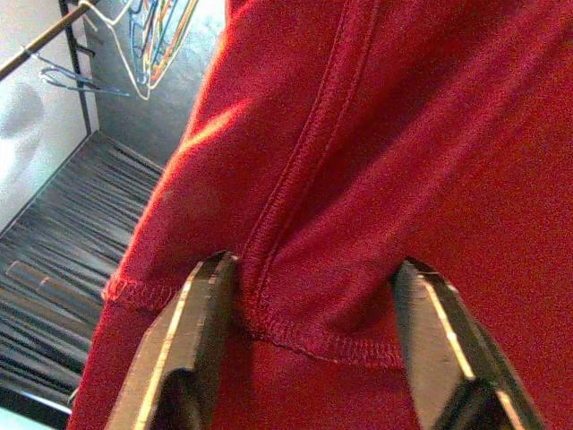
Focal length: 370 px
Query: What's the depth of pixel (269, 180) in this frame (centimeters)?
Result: 9.8 cm
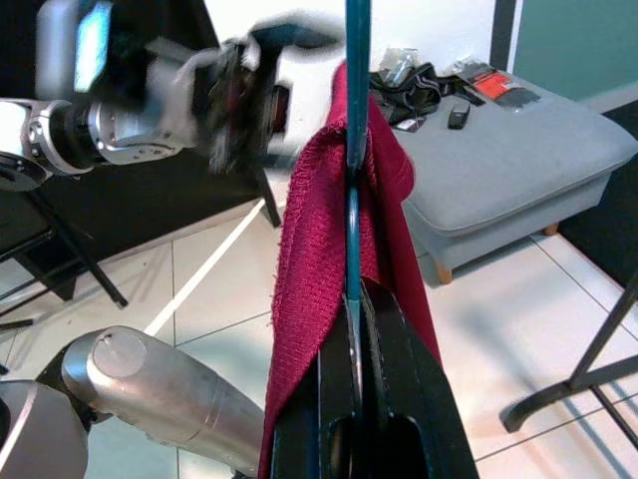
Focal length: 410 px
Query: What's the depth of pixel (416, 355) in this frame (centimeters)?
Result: 7.5 cm
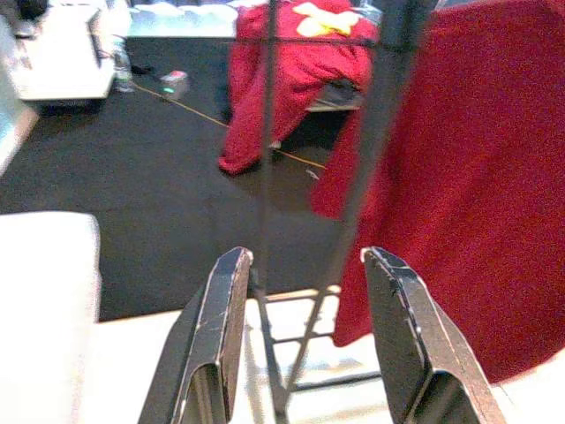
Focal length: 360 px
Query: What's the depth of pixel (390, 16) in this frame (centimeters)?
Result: 23.5 cm
